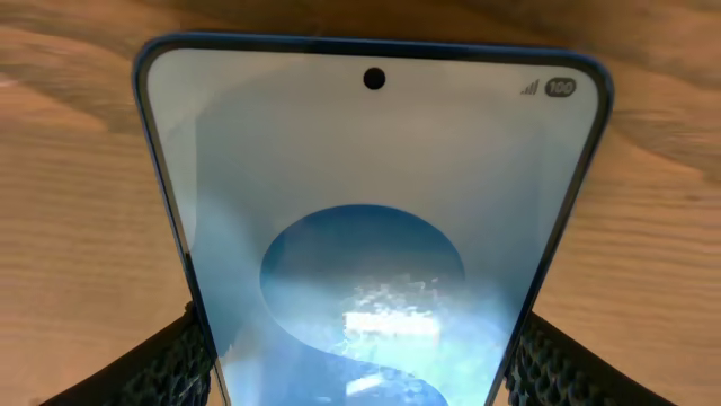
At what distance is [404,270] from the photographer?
0.080 m

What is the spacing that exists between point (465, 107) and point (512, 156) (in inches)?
0.53

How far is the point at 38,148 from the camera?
9.7 cm

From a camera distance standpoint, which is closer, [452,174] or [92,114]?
[452,174]

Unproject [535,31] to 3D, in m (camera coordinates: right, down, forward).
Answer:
(0.039, -0.039, 0.083)

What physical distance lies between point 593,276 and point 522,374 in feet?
0.152

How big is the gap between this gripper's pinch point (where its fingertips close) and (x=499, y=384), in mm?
40

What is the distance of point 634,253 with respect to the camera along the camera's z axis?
108mm

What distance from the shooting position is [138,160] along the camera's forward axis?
0.321 feet

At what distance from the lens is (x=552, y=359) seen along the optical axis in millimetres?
72

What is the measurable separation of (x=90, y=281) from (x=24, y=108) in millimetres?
54

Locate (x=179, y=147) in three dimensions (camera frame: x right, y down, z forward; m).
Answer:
(-0.036, -0.011, 0.071)

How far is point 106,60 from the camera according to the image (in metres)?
0.087

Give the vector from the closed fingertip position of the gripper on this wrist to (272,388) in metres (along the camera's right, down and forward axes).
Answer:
(-0.023, 0.015, 0.002)

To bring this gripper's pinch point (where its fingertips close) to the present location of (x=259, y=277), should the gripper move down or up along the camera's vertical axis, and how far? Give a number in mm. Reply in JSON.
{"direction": "up", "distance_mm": 17}

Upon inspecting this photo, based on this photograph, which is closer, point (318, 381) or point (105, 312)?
point (318, 381)

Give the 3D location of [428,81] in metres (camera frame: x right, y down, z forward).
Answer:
(0.012, -0.021, 0.065)

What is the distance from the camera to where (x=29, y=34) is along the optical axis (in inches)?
3.35

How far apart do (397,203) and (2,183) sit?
11.1 centimetres

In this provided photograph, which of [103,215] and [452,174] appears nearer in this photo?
[452,174]

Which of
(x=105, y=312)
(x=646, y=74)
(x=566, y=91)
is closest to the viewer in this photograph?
(x=566, y=91)

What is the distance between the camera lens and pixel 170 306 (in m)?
0.119

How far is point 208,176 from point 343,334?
0.048 m

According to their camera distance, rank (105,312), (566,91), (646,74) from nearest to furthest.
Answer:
(566,91)
(646,74)
(105,312)

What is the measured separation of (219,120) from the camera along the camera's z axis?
6.8 centimetres

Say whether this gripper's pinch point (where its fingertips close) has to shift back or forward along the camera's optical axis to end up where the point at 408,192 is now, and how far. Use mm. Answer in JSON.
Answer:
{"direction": "back", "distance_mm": 22}

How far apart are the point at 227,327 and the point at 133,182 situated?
49 millimetres
